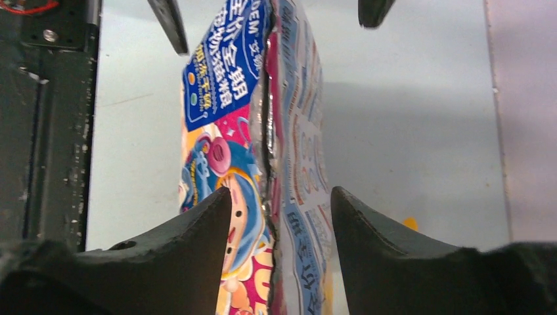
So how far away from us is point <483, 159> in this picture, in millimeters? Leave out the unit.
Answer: 539
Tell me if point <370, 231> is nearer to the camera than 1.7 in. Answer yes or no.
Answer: No
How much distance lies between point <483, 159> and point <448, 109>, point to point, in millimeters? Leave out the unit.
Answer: 119
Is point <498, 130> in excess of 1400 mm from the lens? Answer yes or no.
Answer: No
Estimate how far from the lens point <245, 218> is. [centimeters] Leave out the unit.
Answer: 19.8
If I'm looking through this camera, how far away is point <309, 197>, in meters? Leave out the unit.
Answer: 0.234
